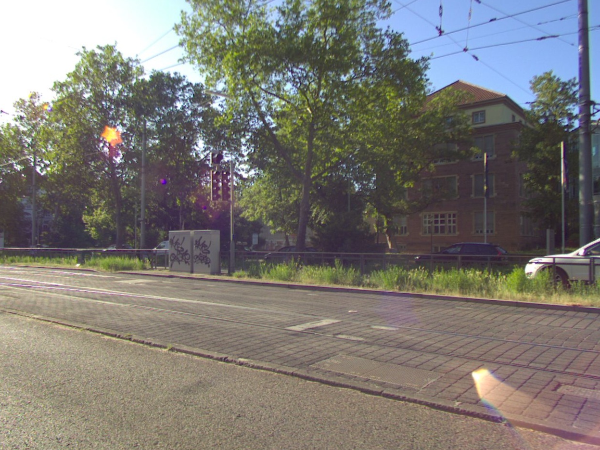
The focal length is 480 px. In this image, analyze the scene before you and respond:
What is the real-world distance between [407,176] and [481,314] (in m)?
17.1

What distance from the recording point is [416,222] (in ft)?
203

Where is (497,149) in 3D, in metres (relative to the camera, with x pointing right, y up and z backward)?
(21.80, 8.19, -56.79)

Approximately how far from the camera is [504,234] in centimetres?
5605

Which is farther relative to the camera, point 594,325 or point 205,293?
point 205,293

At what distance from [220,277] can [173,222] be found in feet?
180

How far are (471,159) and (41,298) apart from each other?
2175 inches

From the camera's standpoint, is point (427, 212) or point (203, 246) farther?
point (427, 212)

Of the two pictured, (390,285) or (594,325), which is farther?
(390,285)

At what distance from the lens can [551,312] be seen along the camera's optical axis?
9484 mm

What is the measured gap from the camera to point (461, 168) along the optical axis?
59.0 meters

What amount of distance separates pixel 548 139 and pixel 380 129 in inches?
832

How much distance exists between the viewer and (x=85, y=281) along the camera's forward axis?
1465 centimetres

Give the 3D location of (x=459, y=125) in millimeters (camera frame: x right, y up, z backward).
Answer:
(16877, 10334, -53973)

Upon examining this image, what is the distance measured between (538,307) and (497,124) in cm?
5175

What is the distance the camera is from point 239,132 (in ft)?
96.6

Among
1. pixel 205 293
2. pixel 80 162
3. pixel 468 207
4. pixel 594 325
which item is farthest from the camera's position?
pixel 468 207

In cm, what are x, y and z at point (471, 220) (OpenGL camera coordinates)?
(1956, 44, -5812)

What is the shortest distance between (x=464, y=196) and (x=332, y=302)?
52.0 m

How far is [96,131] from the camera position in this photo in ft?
133

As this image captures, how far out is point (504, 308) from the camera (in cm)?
1010

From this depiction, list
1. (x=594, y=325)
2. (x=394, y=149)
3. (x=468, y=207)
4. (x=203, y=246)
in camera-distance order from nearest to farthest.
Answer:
(x=594, y=325), (x=203, y=246), (x=394, y=149), (x=468, y=207)

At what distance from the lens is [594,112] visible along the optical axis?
69.3ft
